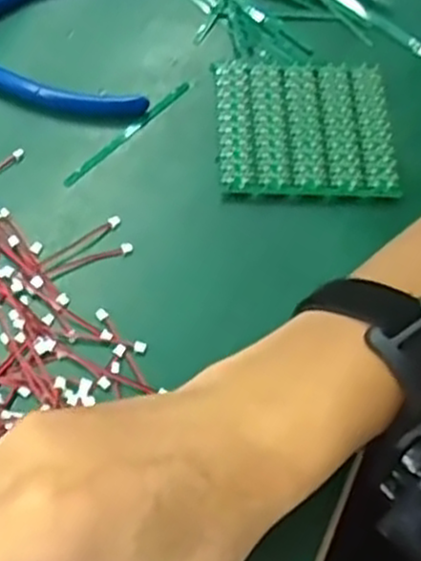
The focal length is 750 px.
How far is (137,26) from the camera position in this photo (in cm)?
41.6

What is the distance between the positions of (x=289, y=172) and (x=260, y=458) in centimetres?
17.4

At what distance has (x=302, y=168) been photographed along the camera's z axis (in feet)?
1.23

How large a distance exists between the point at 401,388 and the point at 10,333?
16.4cm

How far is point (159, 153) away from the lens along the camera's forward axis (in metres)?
0.37

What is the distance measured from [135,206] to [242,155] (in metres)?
0.06

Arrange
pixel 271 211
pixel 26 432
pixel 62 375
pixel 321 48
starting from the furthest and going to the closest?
pixel 321 48 > pixel 271 211 > pixel 62 375 > pixel 26 432

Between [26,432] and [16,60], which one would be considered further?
[16,60]

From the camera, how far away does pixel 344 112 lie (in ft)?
1.29

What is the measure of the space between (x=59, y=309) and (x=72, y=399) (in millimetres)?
42

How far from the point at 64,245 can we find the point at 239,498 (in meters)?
0.16

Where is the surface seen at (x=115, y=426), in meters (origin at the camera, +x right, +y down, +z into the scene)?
(-0.029, 0.044, 0.229)

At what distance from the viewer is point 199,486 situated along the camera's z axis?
22.5cm

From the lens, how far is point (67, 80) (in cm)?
38.3

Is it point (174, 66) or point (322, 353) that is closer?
point (322, 353)

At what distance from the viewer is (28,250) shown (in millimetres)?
342

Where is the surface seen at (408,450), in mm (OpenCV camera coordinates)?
(70, 60, 278)

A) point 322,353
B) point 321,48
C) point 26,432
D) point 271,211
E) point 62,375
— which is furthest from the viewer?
point 321,48

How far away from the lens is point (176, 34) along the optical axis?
0.41 m

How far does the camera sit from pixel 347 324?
10.83 inches

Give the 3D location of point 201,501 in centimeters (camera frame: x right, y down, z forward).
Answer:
(-0.3, 6.4, 22.4)

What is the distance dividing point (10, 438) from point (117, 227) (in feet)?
0.51
